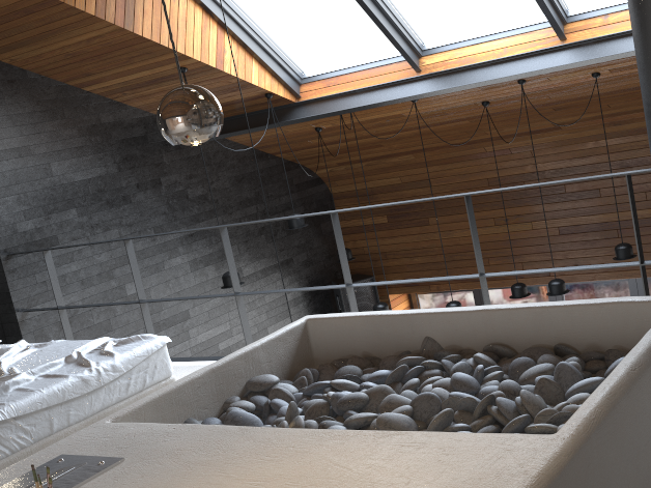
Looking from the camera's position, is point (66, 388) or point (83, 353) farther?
point (83, 353)

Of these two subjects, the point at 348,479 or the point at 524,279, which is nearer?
the point at 348,479

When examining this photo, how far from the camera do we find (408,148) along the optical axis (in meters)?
10.0

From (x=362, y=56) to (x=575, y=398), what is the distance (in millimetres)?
5620

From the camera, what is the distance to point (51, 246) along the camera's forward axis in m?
7.94

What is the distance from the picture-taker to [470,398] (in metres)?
3.12

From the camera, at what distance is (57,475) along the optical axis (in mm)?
2852

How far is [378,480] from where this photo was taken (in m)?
2.29

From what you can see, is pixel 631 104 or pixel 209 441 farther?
pixel 631 104

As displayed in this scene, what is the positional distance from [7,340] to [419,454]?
6063mm

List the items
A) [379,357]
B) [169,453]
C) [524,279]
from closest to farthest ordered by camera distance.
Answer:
[169,453], [379,357], [524,279]

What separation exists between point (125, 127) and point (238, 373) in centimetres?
528

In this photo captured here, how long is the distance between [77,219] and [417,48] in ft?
10.8

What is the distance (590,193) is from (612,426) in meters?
7.31

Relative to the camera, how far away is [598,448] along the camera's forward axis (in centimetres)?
237

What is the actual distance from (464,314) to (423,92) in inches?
168

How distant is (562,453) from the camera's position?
2222 millimetres

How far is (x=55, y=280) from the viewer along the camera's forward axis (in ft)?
24.3

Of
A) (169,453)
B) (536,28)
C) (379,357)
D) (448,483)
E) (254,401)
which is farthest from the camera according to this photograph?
(536,28)

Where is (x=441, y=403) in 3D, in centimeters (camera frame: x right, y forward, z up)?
(41, 323, -56)

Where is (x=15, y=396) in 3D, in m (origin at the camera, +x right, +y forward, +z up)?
(-1.26, 3.83, -0.62)

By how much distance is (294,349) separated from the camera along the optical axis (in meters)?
4.25

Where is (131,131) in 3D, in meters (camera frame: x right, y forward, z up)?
(-1.82, 8.77, 1.06)
